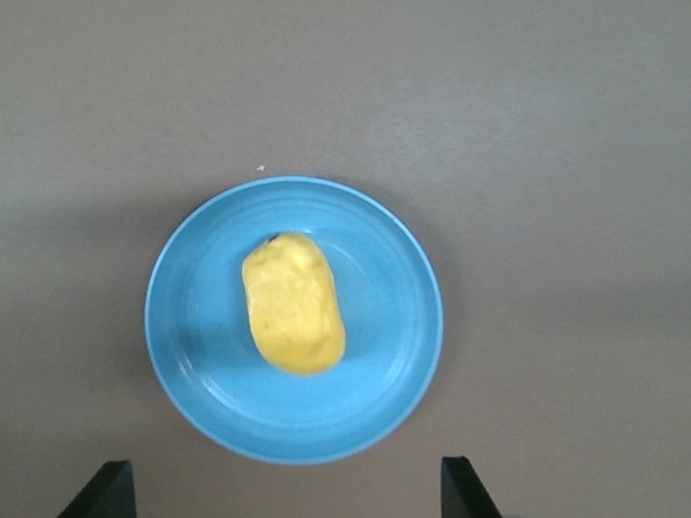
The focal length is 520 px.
the blue plate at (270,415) L/R of the jaws: left
fingertips to the yellow potato along approach axis (cm): 15.7
the yellow potato above/below tool axis (wrist cam) (cm; use signs: + is down): -1.4
